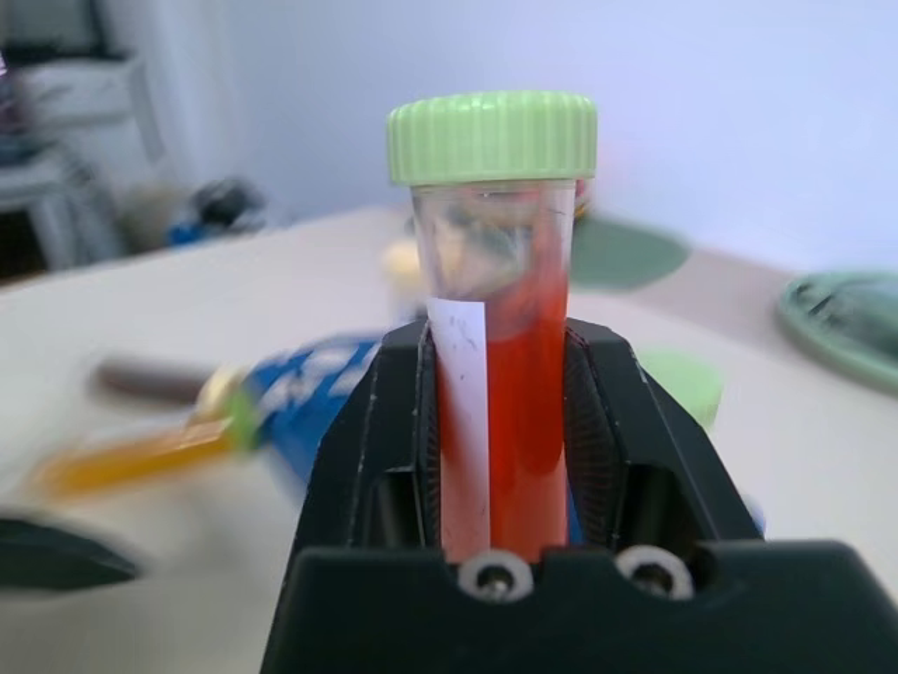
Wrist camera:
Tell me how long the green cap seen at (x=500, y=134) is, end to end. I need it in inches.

1.2

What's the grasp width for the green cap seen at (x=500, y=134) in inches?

0.4

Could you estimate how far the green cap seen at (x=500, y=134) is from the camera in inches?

2.9

